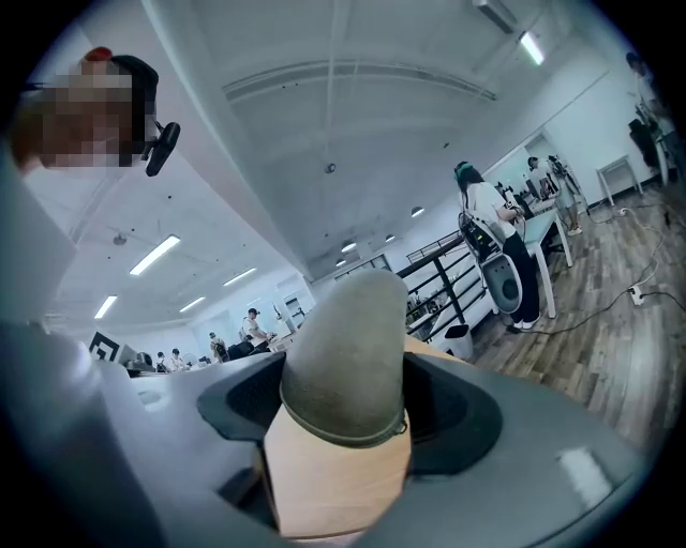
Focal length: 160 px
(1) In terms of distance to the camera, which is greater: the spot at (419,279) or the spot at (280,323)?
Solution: the spot at (419,279)
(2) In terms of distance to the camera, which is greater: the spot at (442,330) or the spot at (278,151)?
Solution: the spot at (278,151)
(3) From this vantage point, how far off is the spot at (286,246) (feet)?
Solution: approximately 8.7 feet
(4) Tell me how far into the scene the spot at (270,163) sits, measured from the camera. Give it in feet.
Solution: approximately 7.7 feet
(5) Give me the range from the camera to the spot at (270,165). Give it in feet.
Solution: approximately 7.8 feet
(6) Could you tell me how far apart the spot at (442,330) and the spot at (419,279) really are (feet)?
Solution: approximately 19.9 feet
